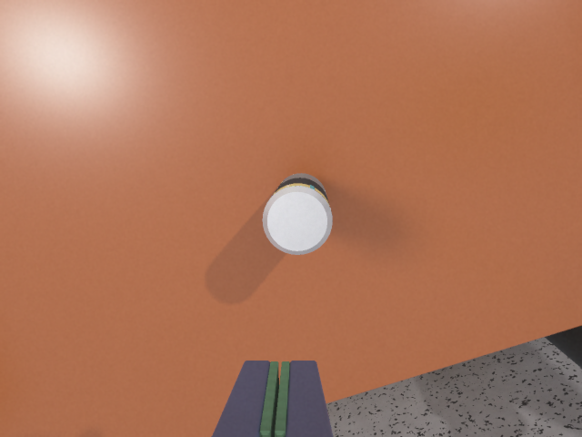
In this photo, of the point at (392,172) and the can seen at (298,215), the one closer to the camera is the can seen at (298,215).
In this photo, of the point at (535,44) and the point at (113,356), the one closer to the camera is the point at (535,44).
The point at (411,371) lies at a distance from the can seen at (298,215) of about 27.1 centimetres.
